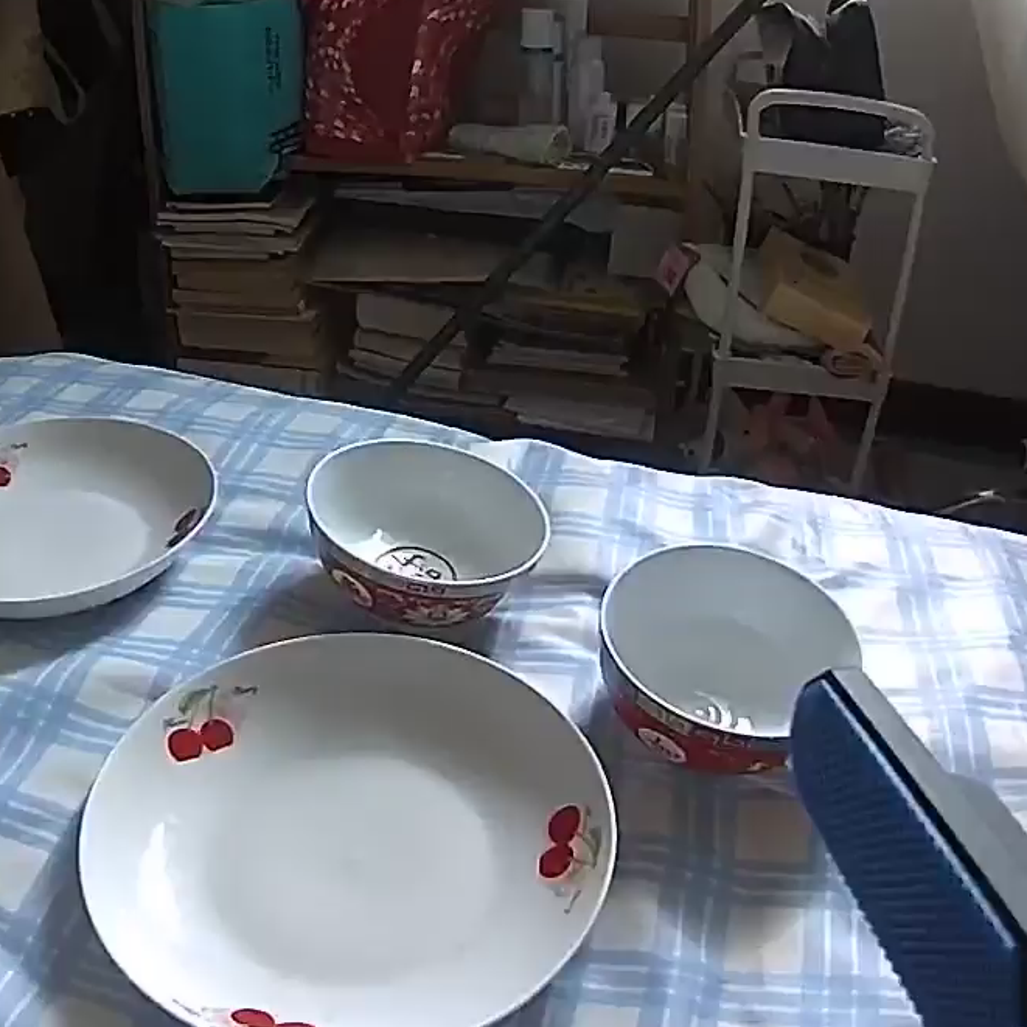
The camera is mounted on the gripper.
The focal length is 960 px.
If the photo were rotated a quarter turn clockwise, would the near-centre cherry plate located at column 348, row 845 end up nearer the bottom or top?
1) top 2) bottom

1

If the deep cherry plate located at column 45, row 516 were pushed sideways toward the image's middle, would it go left or right?
1) right 2) left

1

